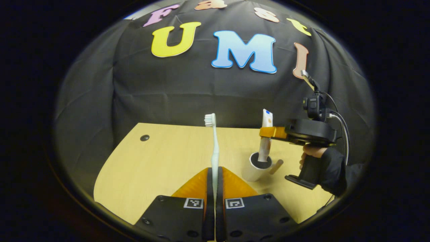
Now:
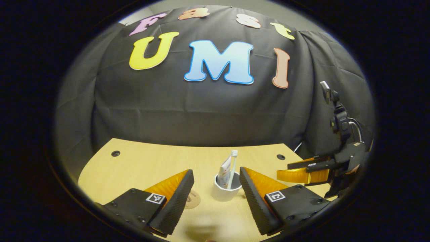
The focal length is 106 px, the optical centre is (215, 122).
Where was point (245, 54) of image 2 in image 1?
[268, 46]
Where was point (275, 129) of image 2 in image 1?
[293, 116]
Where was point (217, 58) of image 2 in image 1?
[242, 48]
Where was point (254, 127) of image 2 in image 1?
[275, 112]
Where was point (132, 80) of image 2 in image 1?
[157, 66]
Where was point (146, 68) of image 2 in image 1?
[172, 55]
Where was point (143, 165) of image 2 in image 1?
[176, 146]
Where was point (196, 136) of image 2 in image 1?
[223, 119]
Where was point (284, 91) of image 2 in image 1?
[302, 82]
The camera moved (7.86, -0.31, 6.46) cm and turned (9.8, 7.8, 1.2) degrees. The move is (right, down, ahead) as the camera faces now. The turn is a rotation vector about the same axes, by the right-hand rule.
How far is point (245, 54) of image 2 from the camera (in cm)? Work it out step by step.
Same point in image 1: (268, 46)
Lens distortion: too large to triangulate
Depth by eye ≈ 54.4 cm
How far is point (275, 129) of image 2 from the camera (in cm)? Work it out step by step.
Same point in image 1: (293, 116)
Lens distortion: too large to triangulate
Depth by eye ≈ 71.5 cm
